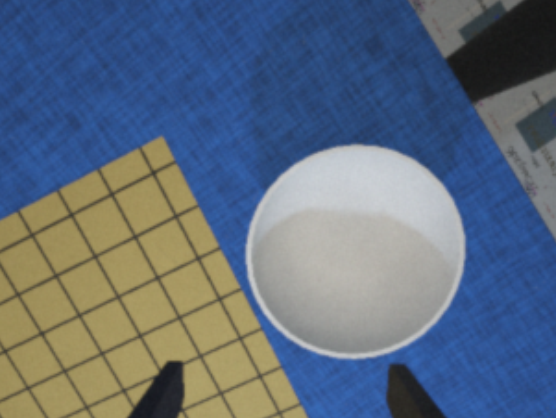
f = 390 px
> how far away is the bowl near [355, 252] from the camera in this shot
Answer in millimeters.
I'd estimate 283 mm.
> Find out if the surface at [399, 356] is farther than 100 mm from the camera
Yes
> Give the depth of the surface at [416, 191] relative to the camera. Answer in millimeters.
I'd estimate 255 mm.
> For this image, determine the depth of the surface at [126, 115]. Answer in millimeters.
About 284 mm from the camera.
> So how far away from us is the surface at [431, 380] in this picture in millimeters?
Roughly 294 mm.
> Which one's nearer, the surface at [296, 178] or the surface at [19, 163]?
The closer one is the surface at [296, 178].
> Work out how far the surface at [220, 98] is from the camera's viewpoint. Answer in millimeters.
The depth is 281 mm.
